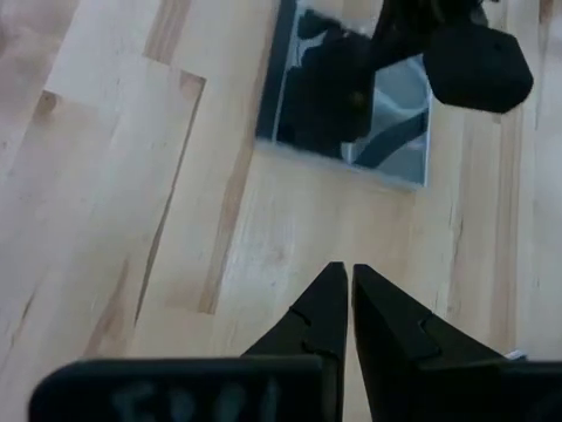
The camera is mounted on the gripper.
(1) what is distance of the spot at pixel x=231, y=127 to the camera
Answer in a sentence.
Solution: The camera is separated from the spot at pixel x=231, y=127 by 27.0 centimeters.
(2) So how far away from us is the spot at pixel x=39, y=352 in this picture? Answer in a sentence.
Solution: Measured from the camera, the spot at pixel x=39, y=352 is 21.6 centimeters away.
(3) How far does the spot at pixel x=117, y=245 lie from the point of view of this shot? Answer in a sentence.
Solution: From the viewpoint of this photo, the spot at pixel x=117, y=245 is 23.7 centimeters away.
